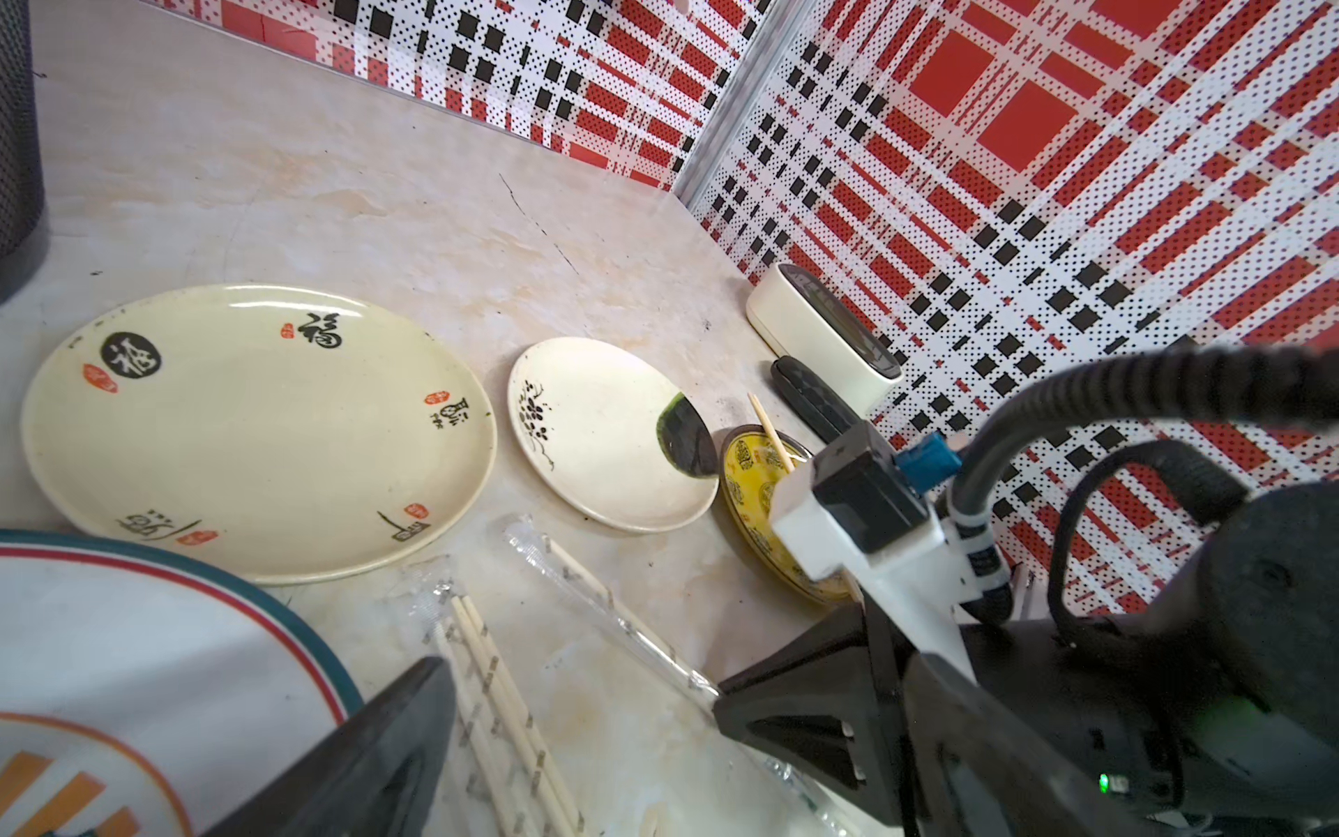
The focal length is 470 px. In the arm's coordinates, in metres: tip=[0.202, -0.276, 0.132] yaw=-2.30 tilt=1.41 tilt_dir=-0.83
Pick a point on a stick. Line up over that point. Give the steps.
Stick: at (509, 692)
Going straight down, the gripper lands at: (490, 834)
Gap right in the image ≈ -0.005 m, after correcting for the viewing angle (in raw pixels, the point is right of the landing spot)
Gap up in the image ≈ 0.040 m
Image right, in the arm's axes = (cos(yaw), sin(yaw)) = (cos(-2.30), sin(-2.30)) = (-0.666, -0.746)
Image up, in the arm's axes = (-sin(yaw), cos(yaw)) = (0.746, -0.666)
Move = gap right × image right + gap up × image up = -0.005 × (-0.666, -0.746) + 0.040 × (0.746, -0.666) = (0.033, -0.023) m
Target = tip + move = (0.202, -0.276) + (0.033, -0.023) = (0.235, -0.299) m
Length of the move = √(0.033² + (-0.023)²) = 0.040 m
Lined up before the move (within 0.02 m)? 0.040 ≥ 0.02, so no
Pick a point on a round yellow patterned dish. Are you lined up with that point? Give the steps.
Round yellow patterned dish: at (750, 460)
Going straight down, the gripper lands at: (490, 834)
Gap right in the image ≈ 0.140 m
Gap up in the image ≈ 0.242 m
Image right, in the arm's axes = (cos(yaw), sin(yaw)) = (cos(-2.30), sin(-2.30)) = (-0.666, -0.746)
Image up, in the arm's axes = (-sin(yaw), cos(yaw)) = (0.746, -0.666)
Move = gap right × image right + gap up × image up = 0.140 × (-0.666, -0.746) + 0.242 × (0.746, -0.666) = (0.087, -0.266) m
Target = tip + move = (0.202, -0.276) + (0.087, -0.266) = (0.289, -0.542) m
Length of the move = √(0.087² + (-0.266)²) = 0.280 m
Lined up (within 0.02 m)? 0.280 ≥ 0.02, so no
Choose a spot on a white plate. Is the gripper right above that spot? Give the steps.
White plate: at (258, 428)
Going straight down, the gripper lands at: (490, 834)
Gap right in the image ≈ -0.136 m
Gap up in the image ≈ 0.108 m
Image right, in the arm's axes = (cos(yaw), sin(yaw)) = (cos(-2.30), sin(-2.30)) = (-0.666, -0.746)
Image up, in the arm's axes = (-sin(yaw), cos(yaw)) = (0.746, -0.666)
Move = gap right × image right + gap up × image up = -0.136 × (-0.666, -0.746) + 0.108 × (0.746, -0.666) = (0.171, 0.030) m
Target = tip + move = (0.202, -0.276) + (0.171, 0.030) = (0.373, -0.246) m
Length of the move = √(0.171² + 0.030²) = 0.174 m
Lined up (within 0.02 m)? 0.174 ≥ 0.02, so no
